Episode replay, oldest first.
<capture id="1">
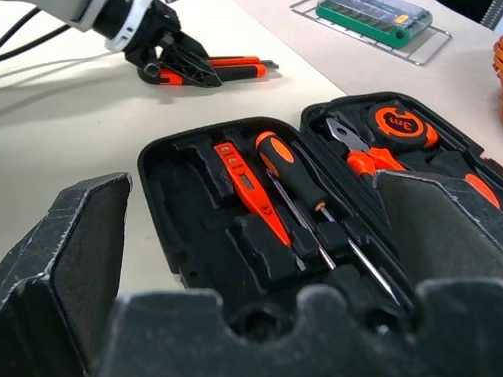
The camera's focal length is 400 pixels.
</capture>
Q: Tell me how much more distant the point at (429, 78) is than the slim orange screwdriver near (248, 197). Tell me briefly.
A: About 8.3 inches.
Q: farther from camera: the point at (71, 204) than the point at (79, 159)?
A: no
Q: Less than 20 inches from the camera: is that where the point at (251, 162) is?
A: yes
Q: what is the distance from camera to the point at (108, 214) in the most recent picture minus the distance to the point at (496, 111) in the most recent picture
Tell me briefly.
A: My estimate is -14.6 inches.
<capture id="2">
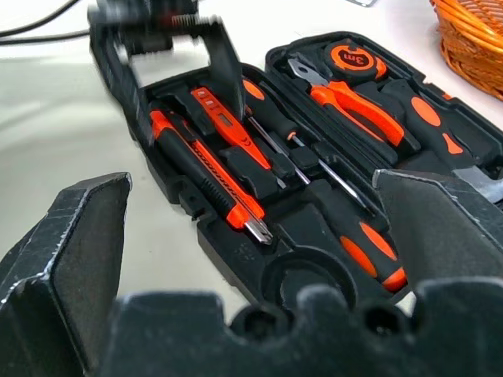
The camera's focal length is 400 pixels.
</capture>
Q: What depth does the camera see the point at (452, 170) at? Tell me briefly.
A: That's 12.7 inches.
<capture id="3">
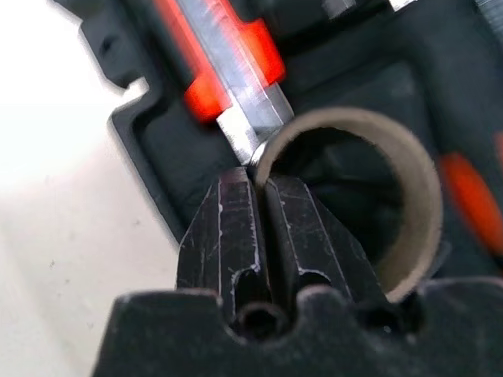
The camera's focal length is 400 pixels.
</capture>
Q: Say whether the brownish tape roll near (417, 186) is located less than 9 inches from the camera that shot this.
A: yes
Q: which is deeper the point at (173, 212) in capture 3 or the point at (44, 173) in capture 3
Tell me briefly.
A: The point at (44, 173) in capture 3, by depth.
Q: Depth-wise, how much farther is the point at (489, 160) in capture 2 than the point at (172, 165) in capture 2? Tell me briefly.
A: It's 2.0 inches farther away.
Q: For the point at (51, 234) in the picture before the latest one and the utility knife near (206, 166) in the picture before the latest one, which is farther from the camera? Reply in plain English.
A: Farther: the utility knife near (206, 166) in the picture before the latest one
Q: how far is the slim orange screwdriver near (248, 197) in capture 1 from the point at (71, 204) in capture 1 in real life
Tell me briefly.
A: Somewhere around 8.3 inches.
